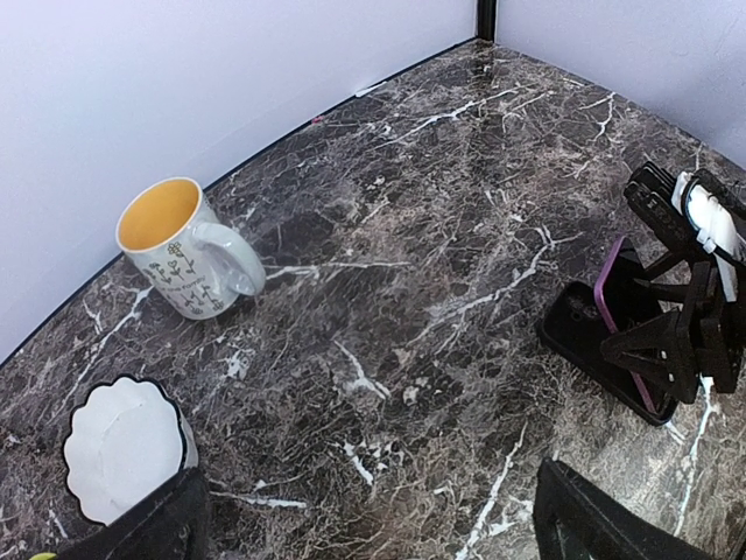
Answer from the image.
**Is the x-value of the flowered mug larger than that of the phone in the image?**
No.

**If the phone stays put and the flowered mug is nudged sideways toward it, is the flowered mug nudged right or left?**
Right.

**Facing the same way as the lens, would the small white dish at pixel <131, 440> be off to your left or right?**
Left.

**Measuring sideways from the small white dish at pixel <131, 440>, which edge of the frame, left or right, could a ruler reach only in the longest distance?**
Right.

